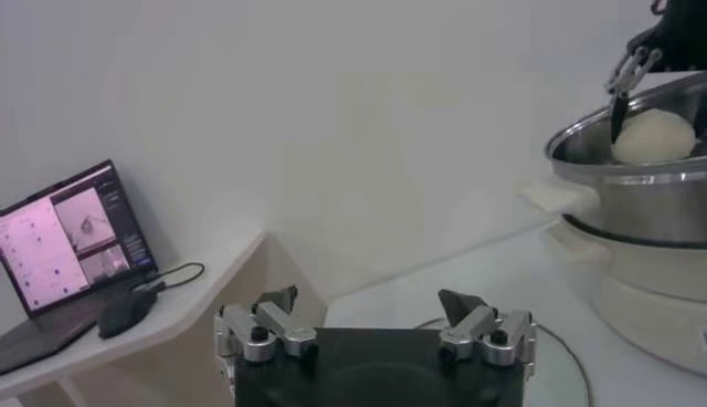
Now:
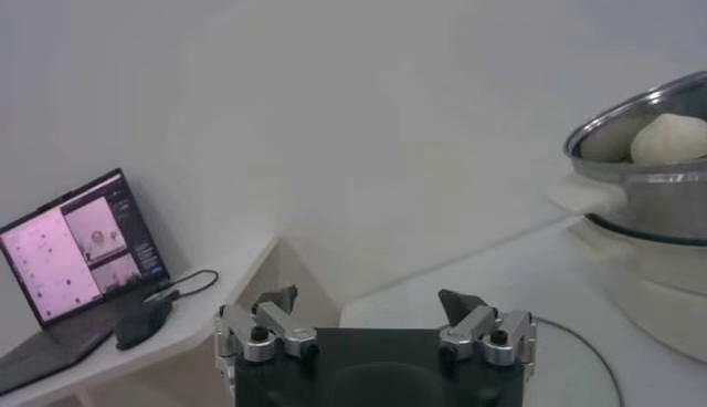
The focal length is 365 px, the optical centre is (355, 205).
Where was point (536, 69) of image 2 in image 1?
[525, 72]
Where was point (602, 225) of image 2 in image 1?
[578, 226]
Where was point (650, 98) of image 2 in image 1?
[630, 105]
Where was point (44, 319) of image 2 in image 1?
[31, 308]
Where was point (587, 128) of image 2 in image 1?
[568, 132]
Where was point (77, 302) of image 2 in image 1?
[65, 292]
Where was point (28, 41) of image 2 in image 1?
[21, 29]
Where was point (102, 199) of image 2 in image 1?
[92, 190]
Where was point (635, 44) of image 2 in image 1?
[623, 51]
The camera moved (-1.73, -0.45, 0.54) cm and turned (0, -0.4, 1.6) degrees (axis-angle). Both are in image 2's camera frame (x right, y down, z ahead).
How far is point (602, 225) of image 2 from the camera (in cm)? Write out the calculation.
In image 1: (578, 226)
Lens distortion: small
Without the rotation = (578, 226) rotated by (0, 0.4, -1.6) degrees = (582, 220)
Disparity in x = 582 − 602 = -20 px
Pixels from centre = 582 − 355 = 227 px
Depth = (focal length × move right − pixels from centre × move ahead) ÷ disparity = (365 × (-1.73) − 227 × 0.54) ÷ (-20) = (-631.45 − 122.58) ÷ (-20) = -754.03 ÷ (-20) = 37.7 cm
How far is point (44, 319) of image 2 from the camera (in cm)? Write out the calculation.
In image 1: (31, 308)
Lens distortion: small
Without the rotation = (31, 308) rotated by (0, 0.4, -1.6) degrees = (39, 316)
Disparity in x = 39 − 44 = -5 px, too small to triangulate
Estimated depth ≈ 82.5 cm
